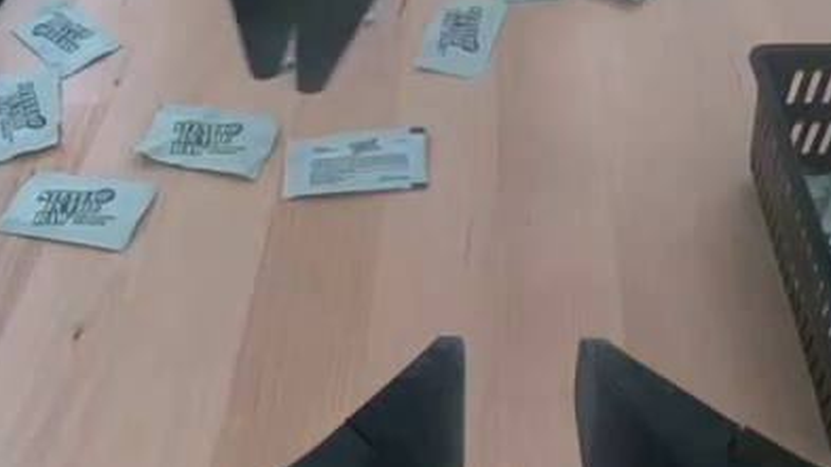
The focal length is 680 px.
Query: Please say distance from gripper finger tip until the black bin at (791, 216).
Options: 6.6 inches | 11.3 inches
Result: 6.6 inches
